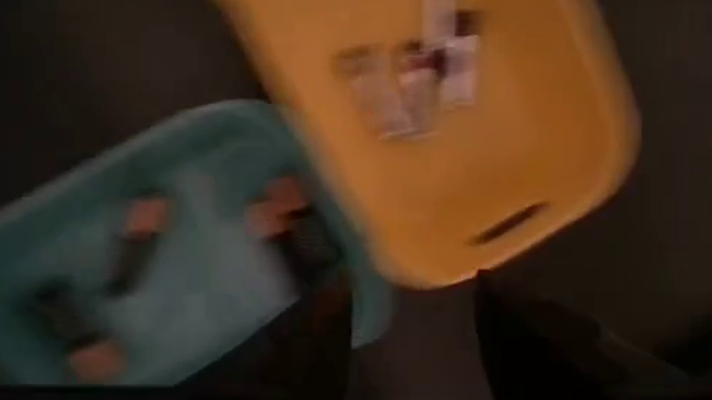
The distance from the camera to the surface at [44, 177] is 21.2 cm.
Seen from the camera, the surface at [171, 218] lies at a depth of 21.9 cm.
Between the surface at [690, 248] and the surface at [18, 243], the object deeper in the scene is the surface at [690, 248].
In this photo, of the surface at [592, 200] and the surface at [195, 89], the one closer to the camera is the surface at [592, 200].
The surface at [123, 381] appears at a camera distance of 22.6 cm.
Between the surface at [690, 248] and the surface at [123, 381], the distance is 30.1 cm.
